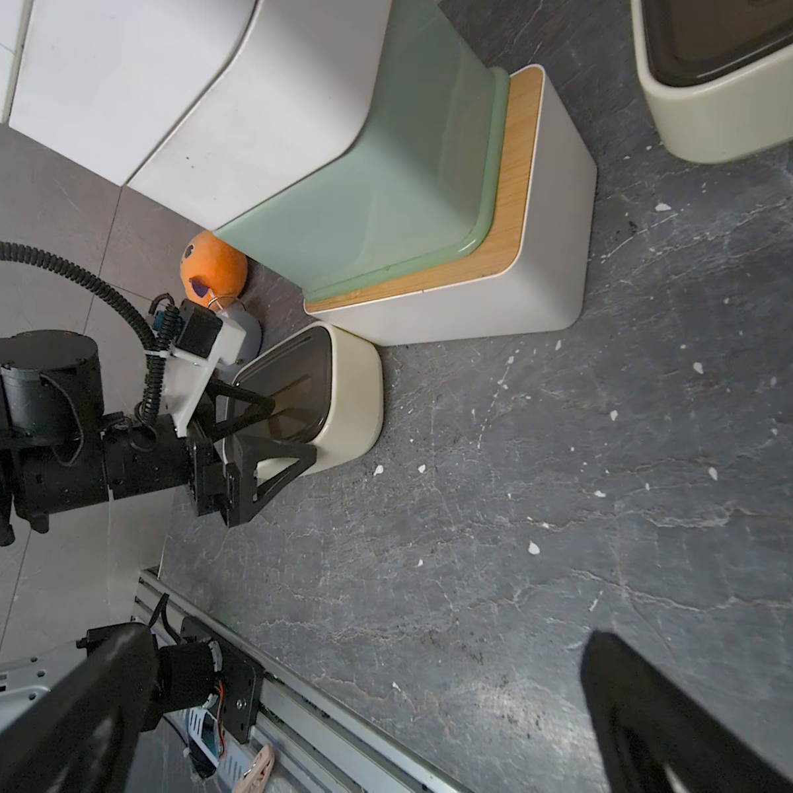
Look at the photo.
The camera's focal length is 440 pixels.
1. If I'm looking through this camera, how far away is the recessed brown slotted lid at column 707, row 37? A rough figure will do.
around 23 centimeters
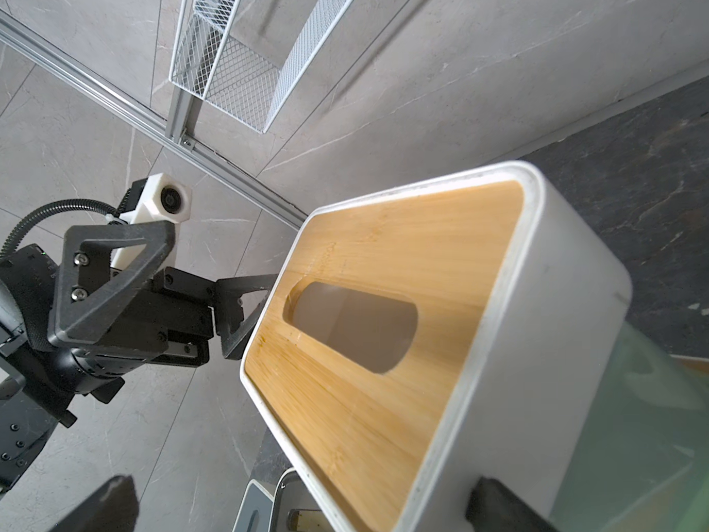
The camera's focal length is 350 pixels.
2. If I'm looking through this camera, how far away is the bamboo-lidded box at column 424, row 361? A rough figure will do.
around 11 centimeters
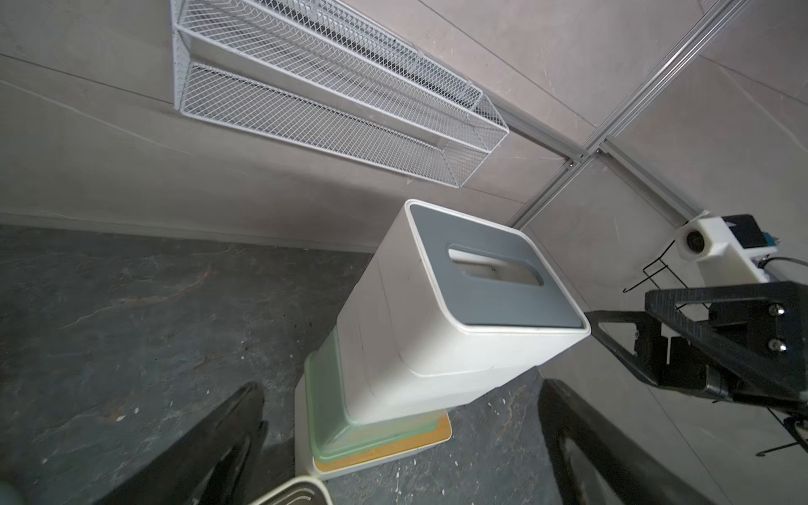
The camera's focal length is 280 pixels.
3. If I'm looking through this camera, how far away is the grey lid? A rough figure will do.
around 21 centimeters
